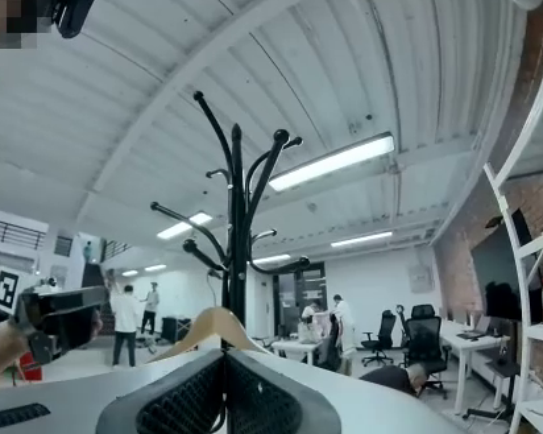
rack (x, y)	(235, 217)
nearest to cam (the spot at pixel (328, 338)|the spot at pixel (323, 112))	the spot at pixel (323, 112)
